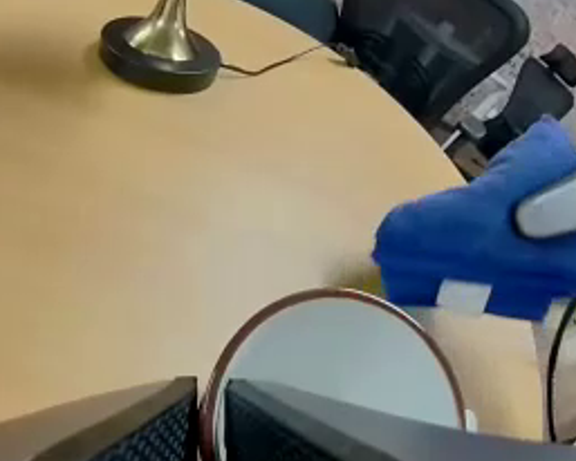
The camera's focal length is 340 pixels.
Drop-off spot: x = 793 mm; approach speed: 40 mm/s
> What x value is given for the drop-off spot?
793 mm
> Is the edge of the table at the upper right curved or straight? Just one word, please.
Curved
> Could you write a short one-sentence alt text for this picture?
A gripper reaches a round, pale object with a brown rim on a wooden table, with a bulky blue item to the right.
> For the log: distance between the point at x=205, y=300 and the point at x=214, y=213?
About 6.8 centimetres
> What's the length of the vector from the point located at x=489, y=245 to the point at x=191, y=372?
About 17.9 centimetres
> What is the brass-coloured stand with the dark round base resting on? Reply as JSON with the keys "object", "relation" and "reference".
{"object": "brass-coloured stand", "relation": "on", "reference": "table"}
> Is the camera more than 8 centimetres away from the point at x=205, y=300? (yes/no)
Yes
